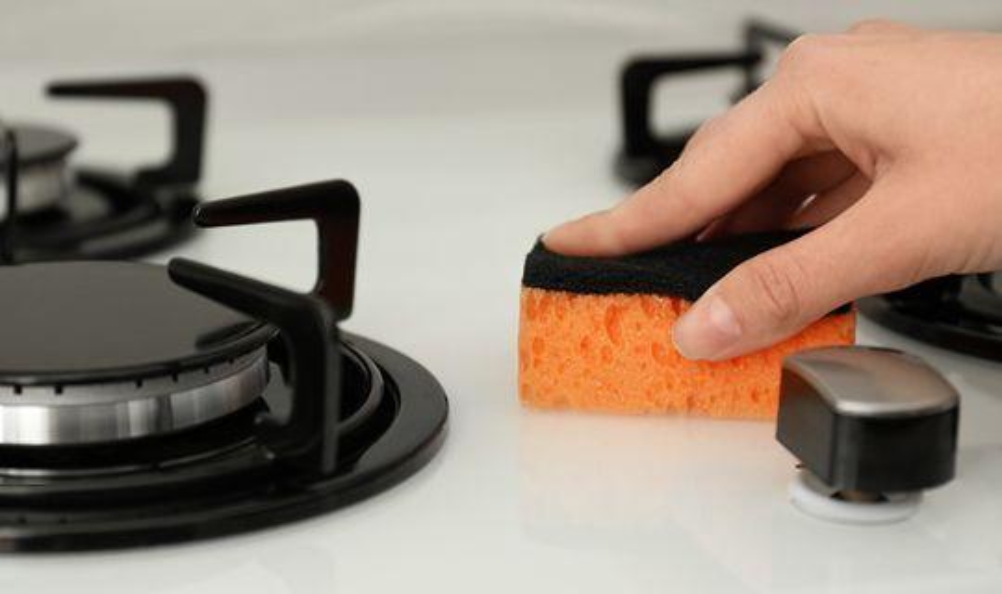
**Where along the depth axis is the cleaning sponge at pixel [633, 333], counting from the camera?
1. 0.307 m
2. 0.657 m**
2

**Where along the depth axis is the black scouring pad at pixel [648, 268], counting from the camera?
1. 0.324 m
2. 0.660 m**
2

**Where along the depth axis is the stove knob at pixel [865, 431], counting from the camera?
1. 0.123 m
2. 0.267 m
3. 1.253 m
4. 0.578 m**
4

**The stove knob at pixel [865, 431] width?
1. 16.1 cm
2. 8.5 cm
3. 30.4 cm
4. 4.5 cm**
4

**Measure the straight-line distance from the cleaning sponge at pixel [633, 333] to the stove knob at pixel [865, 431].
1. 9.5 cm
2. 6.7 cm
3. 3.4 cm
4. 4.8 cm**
1

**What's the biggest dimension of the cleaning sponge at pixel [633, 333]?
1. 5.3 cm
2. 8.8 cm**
2

